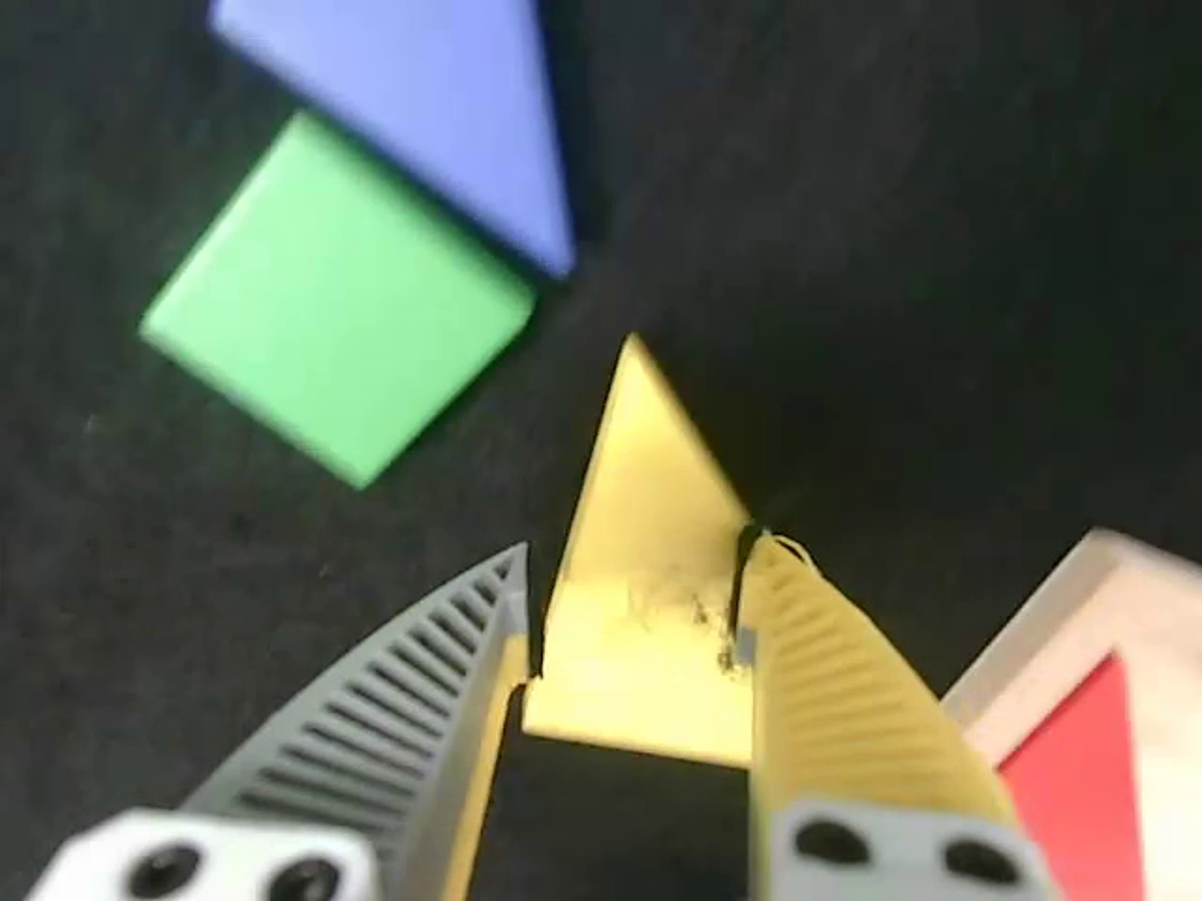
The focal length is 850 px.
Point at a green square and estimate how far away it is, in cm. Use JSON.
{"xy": [335, 305], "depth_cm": 10.8}
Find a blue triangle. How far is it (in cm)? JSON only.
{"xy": [436, 79], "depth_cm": 9.9}
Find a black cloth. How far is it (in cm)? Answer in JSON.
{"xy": [891, 233], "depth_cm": 11.1}
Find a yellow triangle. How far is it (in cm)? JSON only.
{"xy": [635, 680], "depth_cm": 13.9}
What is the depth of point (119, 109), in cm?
10.6
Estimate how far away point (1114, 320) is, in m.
0.116
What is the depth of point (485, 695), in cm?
10.3
